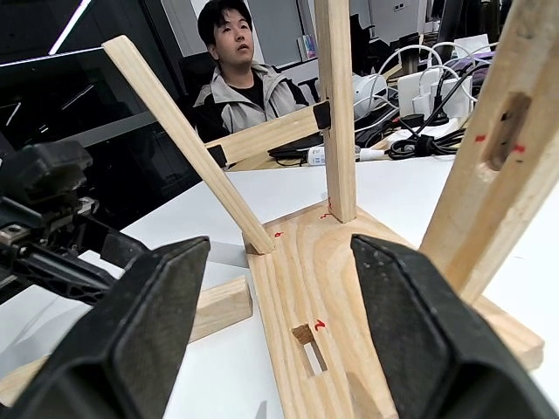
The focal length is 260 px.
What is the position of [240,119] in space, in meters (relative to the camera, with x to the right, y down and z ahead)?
(-0.152, -0.420, 1.048)

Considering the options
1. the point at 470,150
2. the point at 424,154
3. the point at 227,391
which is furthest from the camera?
the point at 424,154

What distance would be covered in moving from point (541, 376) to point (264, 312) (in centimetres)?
16.6

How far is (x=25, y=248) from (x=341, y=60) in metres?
0.271

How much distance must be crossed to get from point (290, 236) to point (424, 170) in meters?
0.237

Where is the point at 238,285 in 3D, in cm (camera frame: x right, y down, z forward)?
(-3.7, 5.3, 23.7)

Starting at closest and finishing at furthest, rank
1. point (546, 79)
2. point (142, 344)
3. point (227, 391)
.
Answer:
point (142, 344), point (546, 79), point (227, 391)

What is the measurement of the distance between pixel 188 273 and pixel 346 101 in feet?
0.729

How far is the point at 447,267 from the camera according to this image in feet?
0.471

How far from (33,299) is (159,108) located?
1.286ft

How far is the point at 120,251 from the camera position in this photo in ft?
0.732

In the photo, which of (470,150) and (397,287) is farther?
(470,150)

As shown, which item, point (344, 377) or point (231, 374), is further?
point (231, 374)

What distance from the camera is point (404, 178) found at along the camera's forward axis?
381 millimetres

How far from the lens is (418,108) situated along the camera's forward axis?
503 mm

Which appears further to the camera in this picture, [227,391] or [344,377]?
[227,391]

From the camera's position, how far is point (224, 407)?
177 millimetres

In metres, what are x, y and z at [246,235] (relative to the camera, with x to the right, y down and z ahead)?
(-0.032, 0.010, 0.261)

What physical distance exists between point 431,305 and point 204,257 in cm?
7.2

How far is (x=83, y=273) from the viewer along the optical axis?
0.173 metres

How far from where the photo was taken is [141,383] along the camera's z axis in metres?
0.057

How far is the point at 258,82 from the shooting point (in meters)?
1.047

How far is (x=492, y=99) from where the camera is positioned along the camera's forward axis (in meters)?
0.104
